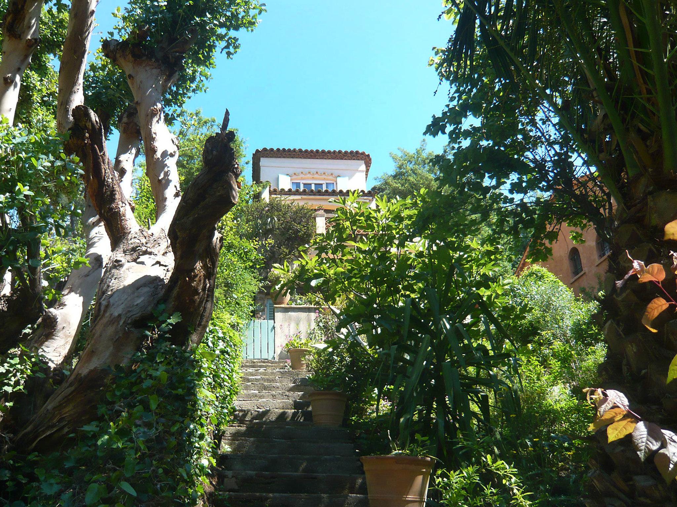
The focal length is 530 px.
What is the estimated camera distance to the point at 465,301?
4840 mm

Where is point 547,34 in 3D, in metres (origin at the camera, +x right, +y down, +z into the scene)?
(1.24, -1.30, 3.13)

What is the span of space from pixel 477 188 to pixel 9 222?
4.44 meters

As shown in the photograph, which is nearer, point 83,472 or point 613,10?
point 613,10

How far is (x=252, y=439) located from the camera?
582cm

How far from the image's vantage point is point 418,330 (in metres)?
4.88

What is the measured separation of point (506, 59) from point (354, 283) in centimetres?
285

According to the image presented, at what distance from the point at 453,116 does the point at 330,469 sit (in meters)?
4.04

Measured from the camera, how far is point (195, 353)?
3.81 meters

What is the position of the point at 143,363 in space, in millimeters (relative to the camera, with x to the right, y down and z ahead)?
(-1289, 733, 3492)

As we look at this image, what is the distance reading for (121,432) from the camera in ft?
9.94

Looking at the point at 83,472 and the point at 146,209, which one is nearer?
the point at 83,472

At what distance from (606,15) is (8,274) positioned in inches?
198

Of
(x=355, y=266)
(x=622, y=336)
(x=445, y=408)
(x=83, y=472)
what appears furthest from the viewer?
(x=355, y=266)

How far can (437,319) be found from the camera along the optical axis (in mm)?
4672

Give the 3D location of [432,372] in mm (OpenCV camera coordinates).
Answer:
(833, 1053, 4668)

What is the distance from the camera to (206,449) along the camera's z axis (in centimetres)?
405

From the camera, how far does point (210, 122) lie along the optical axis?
73.9 feet

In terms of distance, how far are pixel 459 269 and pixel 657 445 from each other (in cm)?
359

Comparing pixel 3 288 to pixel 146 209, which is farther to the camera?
pixel 146 209

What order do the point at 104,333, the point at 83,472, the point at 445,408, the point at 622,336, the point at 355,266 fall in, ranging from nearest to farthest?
the point at 622,336, the point at 83,472, the point at 104,333, the point at 445,408, the point at 355,266

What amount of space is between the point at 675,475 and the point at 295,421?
5973mm

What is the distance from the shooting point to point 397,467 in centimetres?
382
